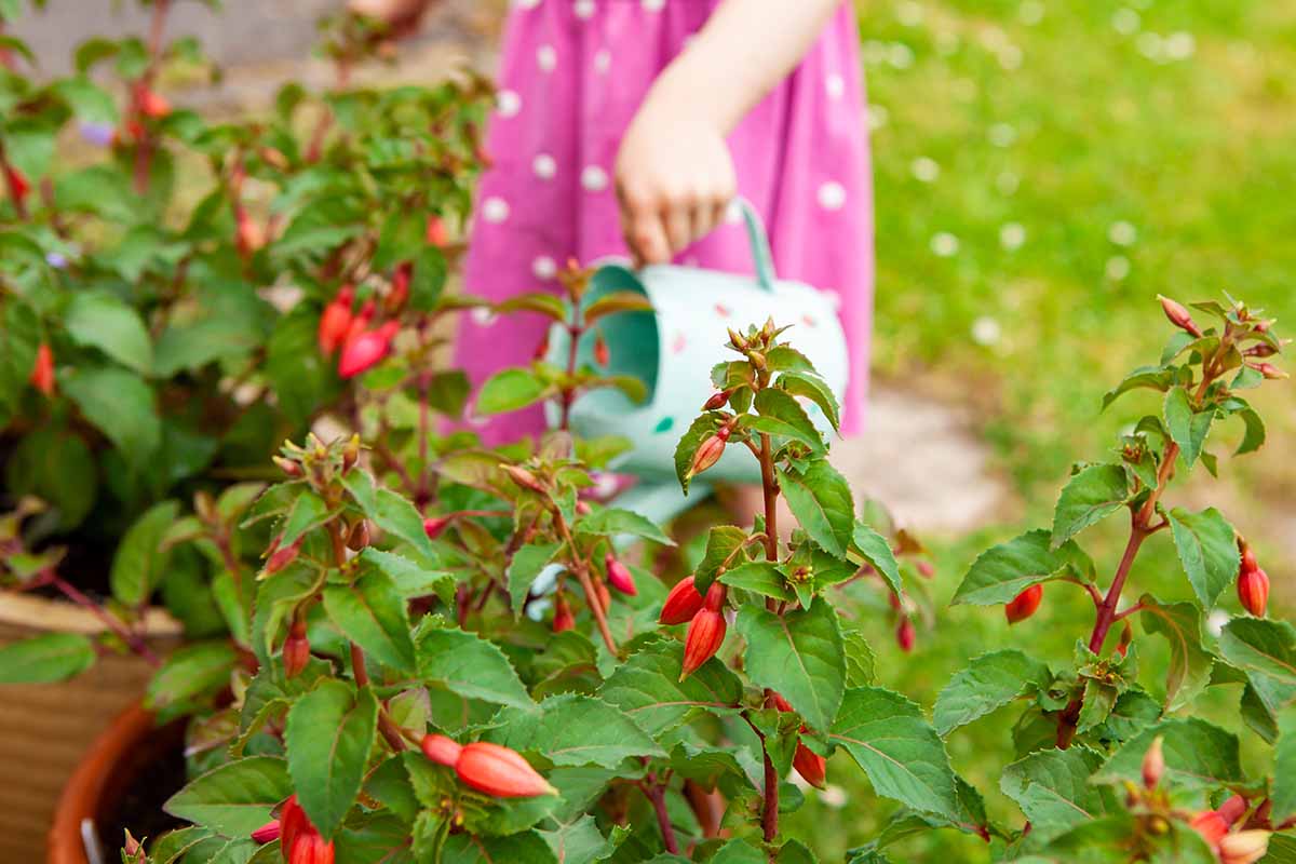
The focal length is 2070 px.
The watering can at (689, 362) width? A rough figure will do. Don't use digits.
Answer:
One hundred thirty-six millimetres.
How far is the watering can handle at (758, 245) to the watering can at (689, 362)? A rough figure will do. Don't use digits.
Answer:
Eighty-one millimetres.
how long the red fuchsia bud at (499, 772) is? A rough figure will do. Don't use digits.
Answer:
Thirty-six millimetres.
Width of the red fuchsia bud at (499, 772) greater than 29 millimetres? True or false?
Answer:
False.
